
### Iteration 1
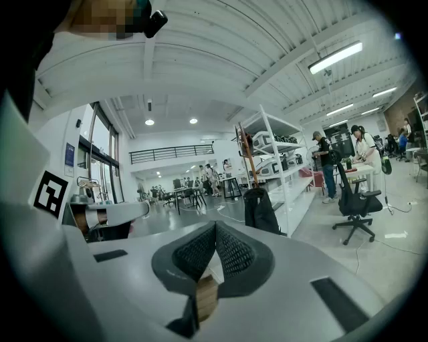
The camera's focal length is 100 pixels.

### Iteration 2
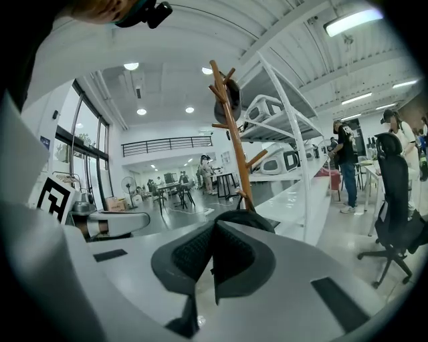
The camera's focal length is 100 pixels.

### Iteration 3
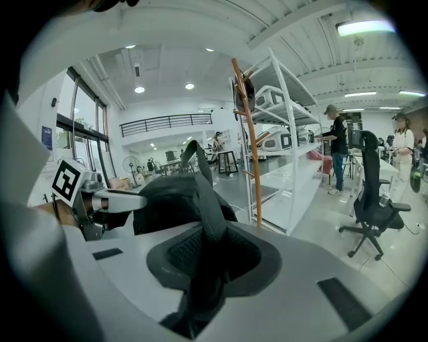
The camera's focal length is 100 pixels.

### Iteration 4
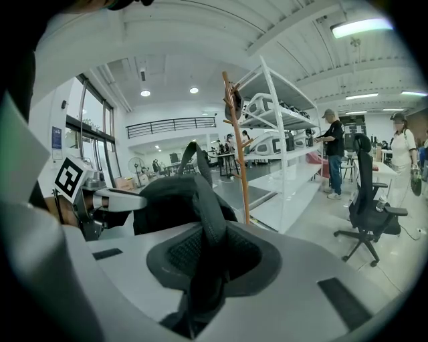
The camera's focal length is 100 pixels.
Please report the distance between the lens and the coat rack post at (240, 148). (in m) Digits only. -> 0.66
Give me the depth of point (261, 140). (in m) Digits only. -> 1.00
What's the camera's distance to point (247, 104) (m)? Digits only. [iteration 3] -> 0.52
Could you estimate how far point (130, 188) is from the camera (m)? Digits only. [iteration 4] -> 3.66
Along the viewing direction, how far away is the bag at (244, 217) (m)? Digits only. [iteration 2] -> 0.32
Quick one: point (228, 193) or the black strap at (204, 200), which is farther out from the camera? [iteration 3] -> point (228, 193)
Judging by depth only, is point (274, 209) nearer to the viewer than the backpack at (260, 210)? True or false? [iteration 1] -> False
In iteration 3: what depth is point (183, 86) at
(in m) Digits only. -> 4.47
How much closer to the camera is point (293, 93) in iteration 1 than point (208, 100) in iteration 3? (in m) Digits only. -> 4.08
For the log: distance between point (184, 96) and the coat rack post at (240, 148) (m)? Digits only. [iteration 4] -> 6.66
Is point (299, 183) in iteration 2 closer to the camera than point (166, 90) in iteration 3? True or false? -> True
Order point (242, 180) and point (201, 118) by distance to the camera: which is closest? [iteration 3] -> point (242, 180)
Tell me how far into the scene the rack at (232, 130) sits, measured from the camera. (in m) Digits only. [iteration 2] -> 0.37
